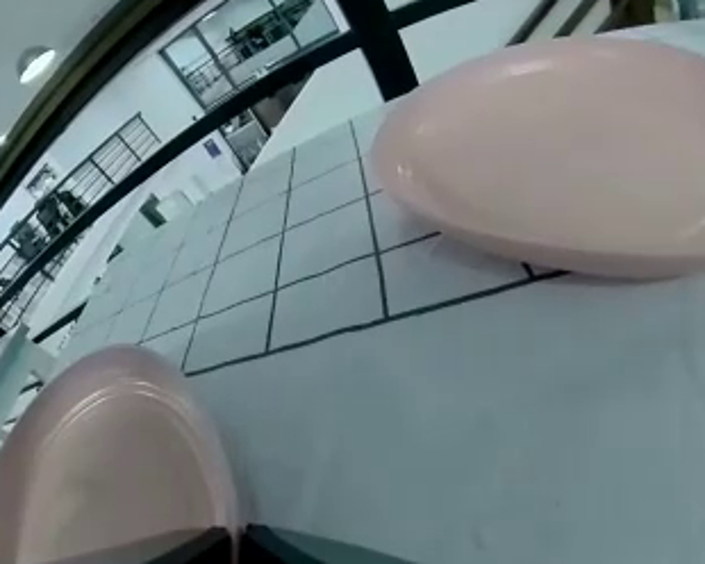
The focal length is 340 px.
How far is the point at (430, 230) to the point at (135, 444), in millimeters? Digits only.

202

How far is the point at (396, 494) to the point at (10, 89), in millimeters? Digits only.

6181

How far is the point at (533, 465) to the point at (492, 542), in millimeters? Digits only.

28

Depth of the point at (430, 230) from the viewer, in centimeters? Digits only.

20.3

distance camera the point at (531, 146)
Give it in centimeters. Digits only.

22.7

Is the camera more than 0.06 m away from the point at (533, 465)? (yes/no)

Yes

